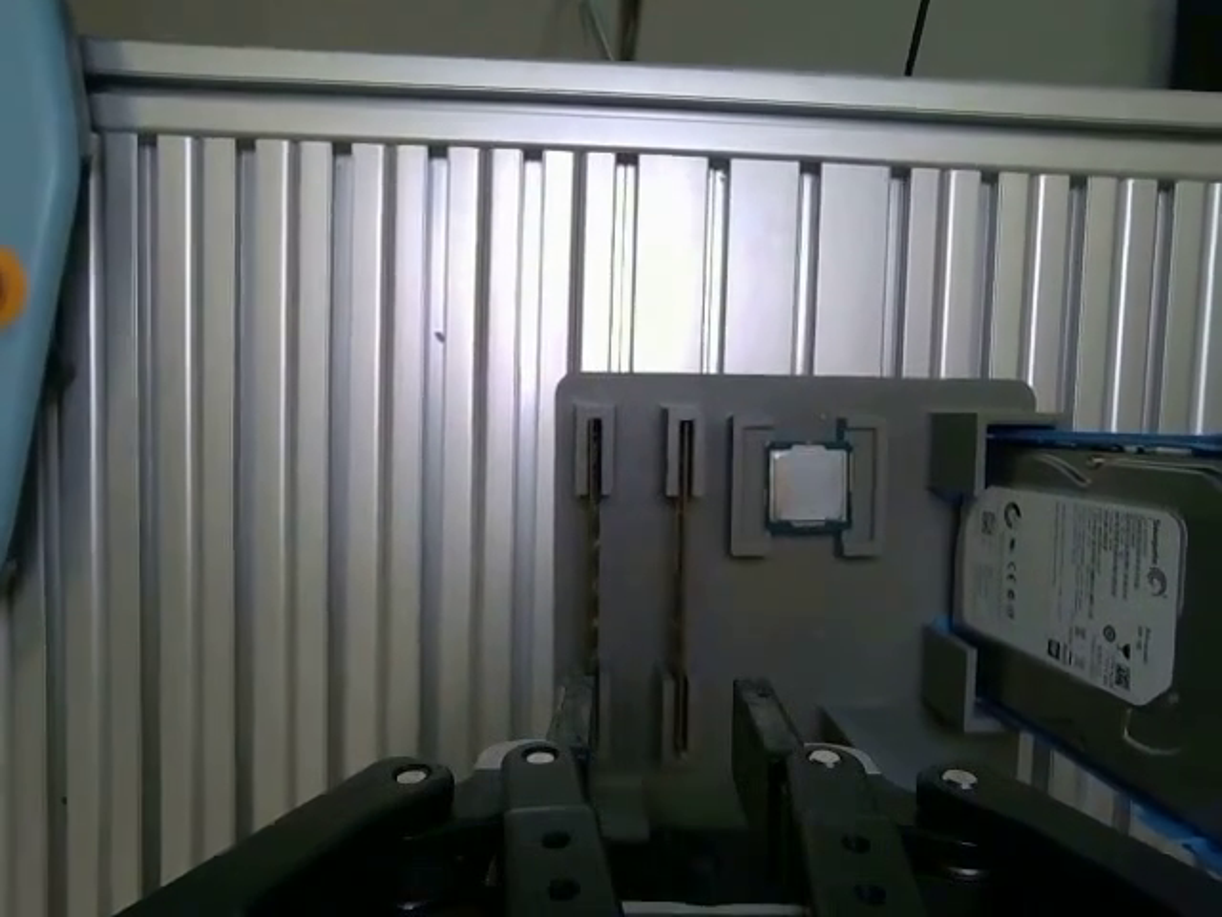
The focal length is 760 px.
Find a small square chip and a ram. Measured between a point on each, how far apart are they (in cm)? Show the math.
Small square chip: at (810, 486), depth: about 30.9 cm
Ram: at (684, 574), depth: about 31.7 cm
Offset in the image plane: about 6.3 cm
Depth offset = 31.7 - 30.9 = 0.8 cm
Distance = sqrt(offset in the image plane^2 + depth offset^2) = sqrt(6.3^2 + 0.8^2) = 6.4 cm
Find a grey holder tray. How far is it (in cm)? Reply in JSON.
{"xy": [802, 631], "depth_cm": 32.4}
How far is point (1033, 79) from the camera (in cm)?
32.6
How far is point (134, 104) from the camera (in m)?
0.307
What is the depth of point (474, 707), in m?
0.328
